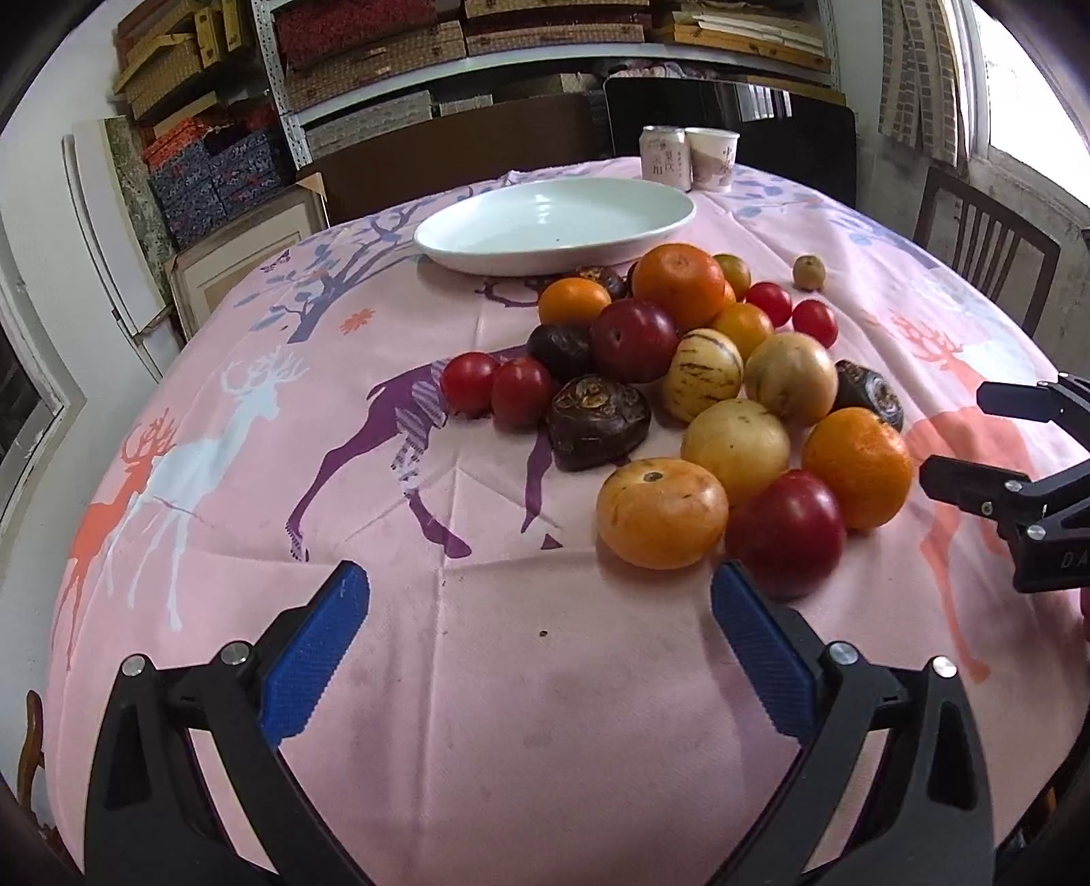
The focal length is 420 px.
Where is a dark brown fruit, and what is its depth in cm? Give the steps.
Pixel: (599, 420)
Opposite edges: (548, 432), (649, 406)
Size in the image = sqrt((649 - 548)^2 + (432 - 406)^2) = 104 px
Physical size: about 4.3 cm
Distance from the camera = focal length * physical size / size in the image = 420 * 4.3 / 104 = 17.4 cm
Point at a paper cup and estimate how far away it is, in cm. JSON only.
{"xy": [713, 148], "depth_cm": 38.6}
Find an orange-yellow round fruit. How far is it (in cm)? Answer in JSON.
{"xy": [660, 512], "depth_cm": 11.9}
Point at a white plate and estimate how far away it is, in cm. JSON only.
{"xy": [558, 225], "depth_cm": 36.6}
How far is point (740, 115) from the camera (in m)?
1.794
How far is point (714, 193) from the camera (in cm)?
42.3
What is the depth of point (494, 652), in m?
0.124
